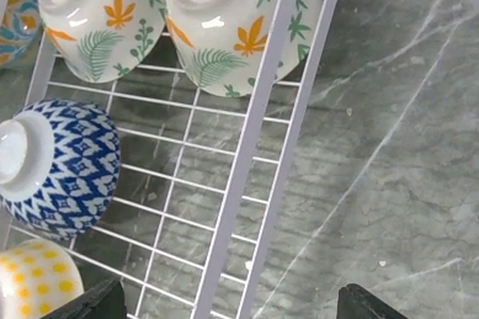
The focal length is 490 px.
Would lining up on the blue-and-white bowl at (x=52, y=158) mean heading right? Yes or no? No.
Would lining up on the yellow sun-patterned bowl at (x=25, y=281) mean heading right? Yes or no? No.
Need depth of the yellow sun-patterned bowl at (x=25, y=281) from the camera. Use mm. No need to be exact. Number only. 350
